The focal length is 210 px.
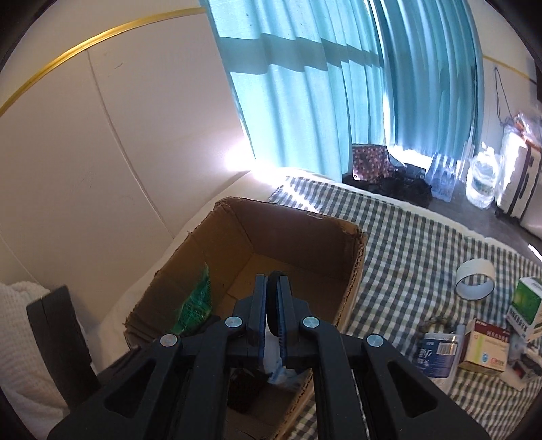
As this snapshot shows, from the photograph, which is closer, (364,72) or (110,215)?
(110,215)

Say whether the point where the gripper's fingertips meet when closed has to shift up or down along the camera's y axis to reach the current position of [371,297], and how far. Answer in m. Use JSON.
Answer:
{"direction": "down", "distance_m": 0.077}

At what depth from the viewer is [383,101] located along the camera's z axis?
1374 millimetres

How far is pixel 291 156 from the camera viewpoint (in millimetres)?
910

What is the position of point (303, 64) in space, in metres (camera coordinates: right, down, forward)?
(0.139, -0.694, 0.682)

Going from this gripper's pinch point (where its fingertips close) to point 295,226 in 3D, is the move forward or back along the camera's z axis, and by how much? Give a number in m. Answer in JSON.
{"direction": "forward", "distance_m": 0.146}

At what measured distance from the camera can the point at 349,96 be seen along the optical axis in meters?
1.049

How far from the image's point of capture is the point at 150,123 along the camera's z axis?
36.9cm

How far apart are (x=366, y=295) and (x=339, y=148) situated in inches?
37.90

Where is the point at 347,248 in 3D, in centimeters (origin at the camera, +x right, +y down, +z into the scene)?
(9.5, 2.7, 24.6)

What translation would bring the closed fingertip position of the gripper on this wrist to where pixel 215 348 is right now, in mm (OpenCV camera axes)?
(-19, 4, -70)

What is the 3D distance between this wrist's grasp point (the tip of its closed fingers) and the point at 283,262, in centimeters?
24.8

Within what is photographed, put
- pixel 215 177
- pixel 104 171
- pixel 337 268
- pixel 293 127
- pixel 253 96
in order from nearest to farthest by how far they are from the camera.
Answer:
pixel 337 268 < pixel 104 171 < pixel 215 177 < pixel 253 96 < pixel 293 127

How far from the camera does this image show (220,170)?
0.562 m

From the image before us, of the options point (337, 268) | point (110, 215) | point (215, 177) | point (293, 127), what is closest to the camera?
point (337, 268)

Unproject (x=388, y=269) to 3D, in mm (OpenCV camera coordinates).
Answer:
(203, 74, 313)

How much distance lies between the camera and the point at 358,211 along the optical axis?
404 millimetres

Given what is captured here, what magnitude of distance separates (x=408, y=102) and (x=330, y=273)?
6.101ft

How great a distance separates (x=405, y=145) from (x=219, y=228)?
6.575 ft

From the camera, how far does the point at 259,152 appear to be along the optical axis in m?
0.770

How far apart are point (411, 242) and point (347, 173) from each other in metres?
1.096

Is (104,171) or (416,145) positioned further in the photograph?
(416,145)

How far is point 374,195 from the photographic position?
413 millimetres

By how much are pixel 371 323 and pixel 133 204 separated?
0.533 m

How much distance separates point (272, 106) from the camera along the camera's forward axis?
72.2 cm

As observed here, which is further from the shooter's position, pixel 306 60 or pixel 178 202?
pixel 306 60

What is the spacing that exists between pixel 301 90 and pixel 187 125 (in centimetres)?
56.5
